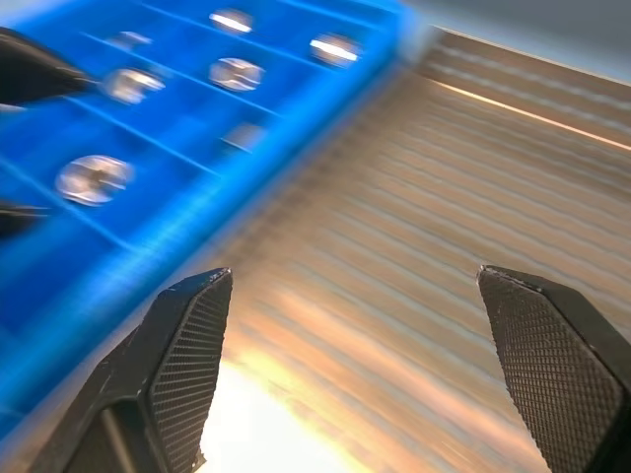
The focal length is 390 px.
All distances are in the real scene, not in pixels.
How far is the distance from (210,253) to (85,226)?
77mm

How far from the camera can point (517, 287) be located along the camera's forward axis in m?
0.085

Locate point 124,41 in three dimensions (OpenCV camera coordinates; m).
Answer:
(-0.168, -0.177, 0.347)

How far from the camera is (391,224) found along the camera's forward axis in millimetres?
257

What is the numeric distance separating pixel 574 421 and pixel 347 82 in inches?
10.04

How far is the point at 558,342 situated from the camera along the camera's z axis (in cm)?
7.0

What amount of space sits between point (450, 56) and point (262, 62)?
156mm

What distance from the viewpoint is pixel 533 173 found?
0.284m

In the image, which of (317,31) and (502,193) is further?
(317,31)

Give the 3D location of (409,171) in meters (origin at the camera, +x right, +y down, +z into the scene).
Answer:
(0.072, -0.047, 0.283)

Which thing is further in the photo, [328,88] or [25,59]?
[328,88]

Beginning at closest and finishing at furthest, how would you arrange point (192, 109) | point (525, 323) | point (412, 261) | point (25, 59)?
point (525, 323)
point (25, 59)
point (412, 261)
point (192, 109)

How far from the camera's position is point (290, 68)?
1.029 ft

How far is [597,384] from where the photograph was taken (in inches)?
2.40

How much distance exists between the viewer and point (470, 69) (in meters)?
0.320

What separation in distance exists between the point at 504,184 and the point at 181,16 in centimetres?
32.2

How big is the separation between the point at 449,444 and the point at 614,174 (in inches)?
9.38

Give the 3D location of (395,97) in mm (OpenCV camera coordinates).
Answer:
(71, -117, 324)

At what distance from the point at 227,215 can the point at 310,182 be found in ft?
0.223

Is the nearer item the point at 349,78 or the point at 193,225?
the point at 193,225

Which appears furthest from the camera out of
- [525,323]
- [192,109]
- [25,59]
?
[192,109]

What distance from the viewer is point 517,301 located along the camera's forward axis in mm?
85

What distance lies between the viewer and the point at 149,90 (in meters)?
0.300
